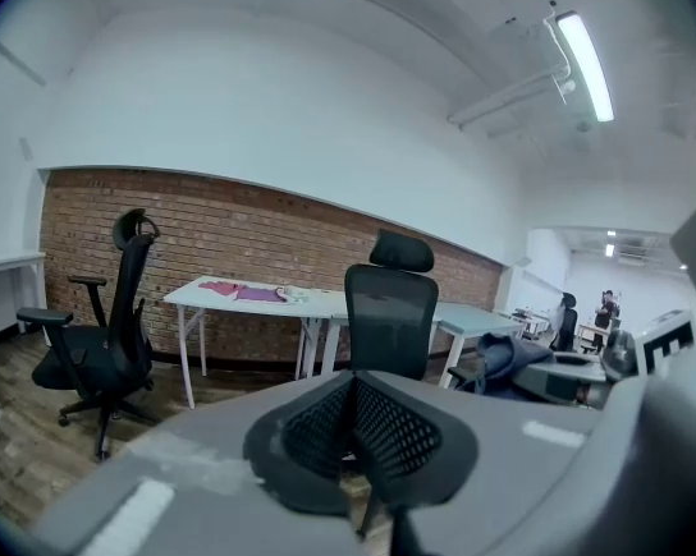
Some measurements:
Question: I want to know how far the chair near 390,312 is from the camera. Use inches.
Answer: around 30.9 in

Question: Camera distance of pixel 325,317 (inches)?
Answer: around 36.0 in

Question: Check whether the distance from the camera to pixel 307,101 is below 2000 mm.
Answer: yes

